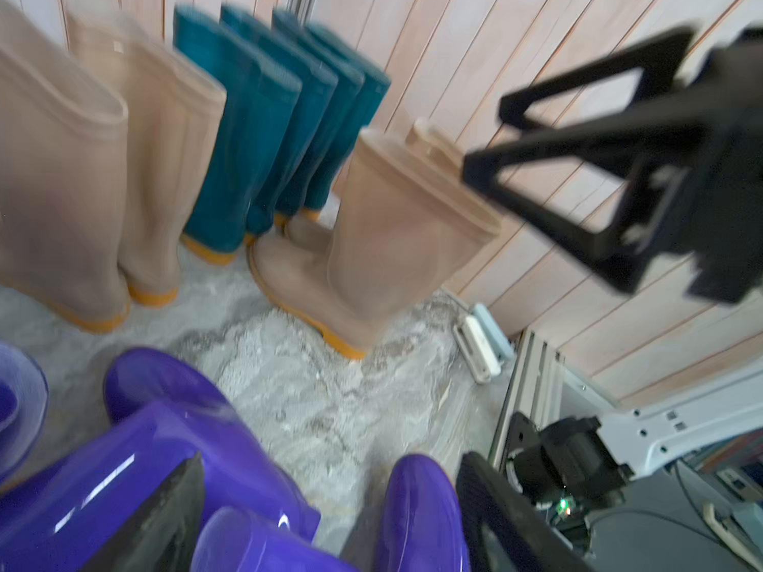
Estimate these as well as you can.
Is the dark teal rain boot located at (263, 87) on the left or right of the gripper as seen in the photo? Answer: left
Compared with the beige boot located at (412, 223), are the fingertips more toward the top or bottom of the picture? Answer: bottom
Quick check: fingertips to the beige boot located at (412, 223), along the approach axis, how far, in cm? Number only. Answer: 26.4
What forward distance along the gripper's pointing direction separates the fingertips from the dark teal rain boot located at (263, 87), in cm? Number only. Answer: 33.1
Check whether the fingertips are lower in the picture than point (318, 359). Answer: yes
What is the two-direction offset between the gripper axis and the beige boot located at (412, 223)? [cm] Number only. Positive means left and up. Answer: -8.2, -2.4
